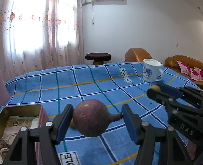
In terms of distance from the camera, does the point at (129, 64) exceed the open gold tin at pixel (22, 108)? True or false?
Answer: True
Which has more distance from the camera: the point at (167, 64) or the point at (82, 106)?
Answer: The point at (167, 64)
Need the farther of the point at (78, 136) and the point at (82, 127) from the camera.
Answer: The point at (78, 136)
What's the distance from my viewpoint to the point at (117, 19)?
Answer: 206.0 cm
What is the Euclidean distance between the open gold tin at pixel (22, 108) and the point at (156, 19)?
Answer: 311.7 cm
